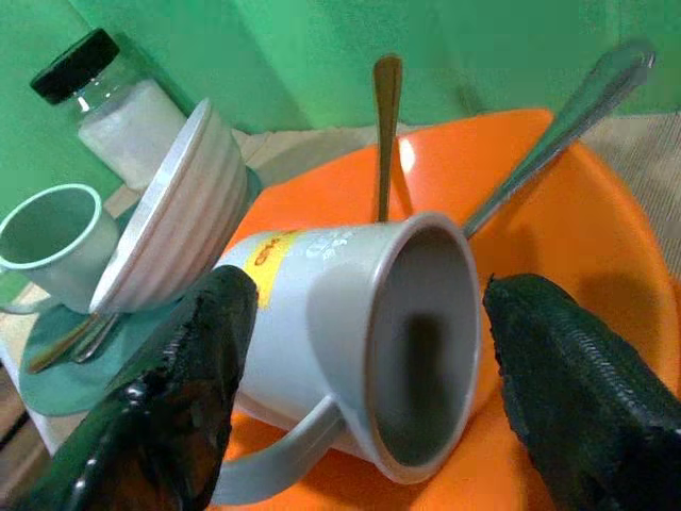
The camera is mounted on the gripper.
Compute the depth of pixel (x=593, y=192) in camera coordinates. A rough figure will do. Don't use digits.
fifteen centimetres
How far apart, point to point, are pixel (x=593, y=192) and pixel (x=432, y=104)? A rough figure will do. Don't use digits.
fourteen centimetres
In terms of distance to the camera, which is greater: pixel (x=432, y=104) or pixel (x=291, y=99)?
pixel (x=291, y=99)
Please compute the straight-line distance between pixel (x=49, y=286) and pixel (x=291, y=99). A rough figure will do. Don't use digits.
twenty-three centimetres
